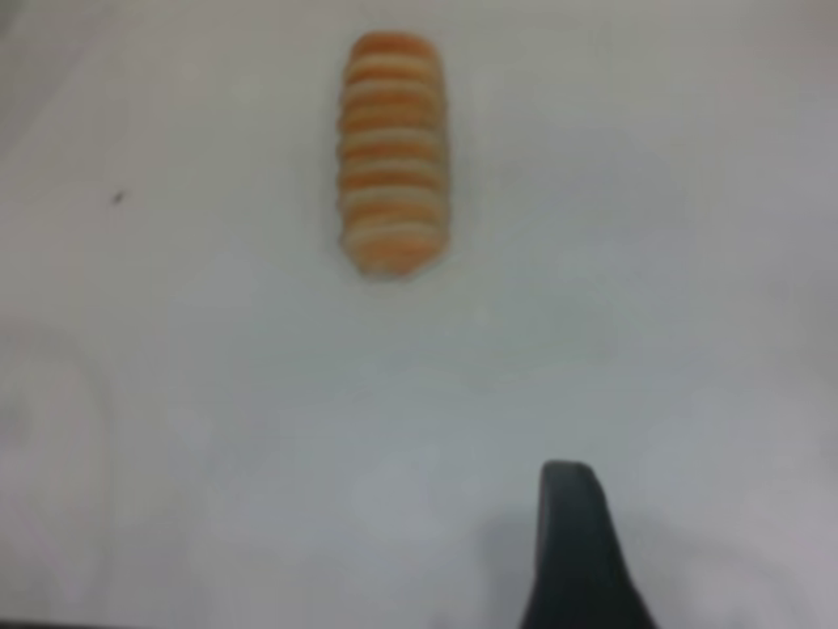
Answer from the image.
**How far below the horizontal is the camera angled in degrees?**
75

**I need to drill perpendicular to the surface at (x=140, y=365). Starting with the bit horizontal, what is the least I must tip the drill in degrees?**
90

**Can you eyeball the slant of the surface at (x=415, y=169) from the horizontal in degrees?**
15

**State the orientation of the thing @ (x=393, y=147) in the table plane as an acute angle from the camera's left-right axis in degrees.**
89

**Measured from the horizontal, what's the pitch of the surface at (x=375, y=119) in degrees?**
14

